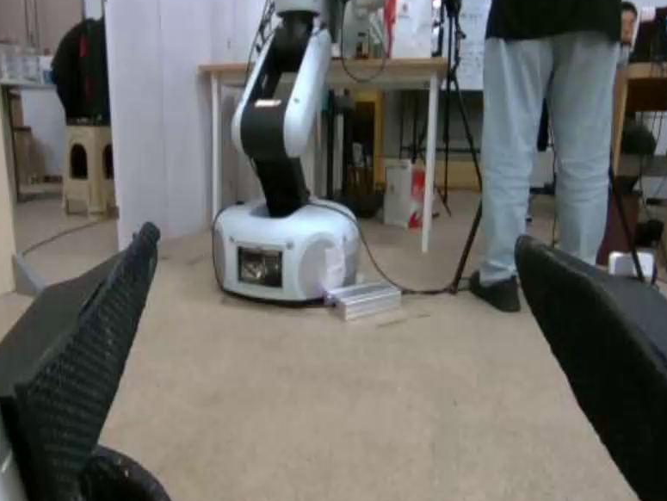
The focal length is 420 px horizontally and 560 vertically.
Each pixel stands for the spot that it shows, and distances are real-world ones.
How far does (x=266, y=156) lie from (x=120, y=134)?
2.796 feet

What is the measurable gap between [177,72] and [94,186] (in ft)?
3.167

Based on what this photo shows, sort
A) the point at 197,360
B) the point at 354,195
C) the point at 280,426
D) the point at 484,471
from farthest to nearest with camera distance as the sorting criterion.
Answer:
1. the point at 354,195
2. the point at 197,360
3. the point at 280,426
4. the point at 484,471

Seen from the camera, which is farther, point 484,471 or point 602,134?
point 602,134

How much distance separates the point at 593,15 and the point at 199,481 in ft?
4.476

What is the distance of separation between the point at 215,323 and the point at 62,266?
0.937 m

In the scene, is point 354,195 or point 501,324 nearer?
point 501,324

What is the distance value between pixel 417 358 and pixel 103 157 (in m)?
2.400

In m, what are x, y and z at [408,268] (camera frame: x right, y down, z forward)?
(0.305, 0.056, 1.770)

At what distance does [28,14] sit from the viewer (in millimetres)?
3903

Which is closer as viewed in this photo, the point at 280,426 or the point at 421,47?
the point at 280,426

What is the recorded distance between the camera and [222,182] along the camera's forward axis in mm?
2448

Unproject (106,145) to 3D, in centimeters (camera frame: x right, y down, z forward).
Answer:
(-147.8, -51.4, 263.6)

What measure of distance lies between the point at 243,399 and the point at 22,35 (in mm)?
4527

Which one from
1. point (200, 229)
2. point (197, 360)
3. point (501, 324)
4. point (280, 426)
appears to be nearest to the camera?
point (280, 426)

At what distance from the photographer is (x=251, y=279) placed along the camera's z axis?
137.0 centimetres

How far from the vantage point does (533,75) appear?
51.42 inches

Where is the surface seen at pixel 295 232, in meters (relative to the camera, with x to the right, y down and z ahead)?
(-0.122, -0.040, 1.319)

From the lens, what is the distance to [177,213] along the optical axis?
2097 millimetres

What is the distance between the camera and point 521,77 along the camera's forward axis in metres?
1.309

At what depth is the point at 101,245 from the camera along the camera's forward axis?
198.9cm

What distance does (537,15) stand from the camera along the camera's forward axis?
4.147 ft

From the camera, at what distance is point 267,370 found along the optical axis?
1041 mm
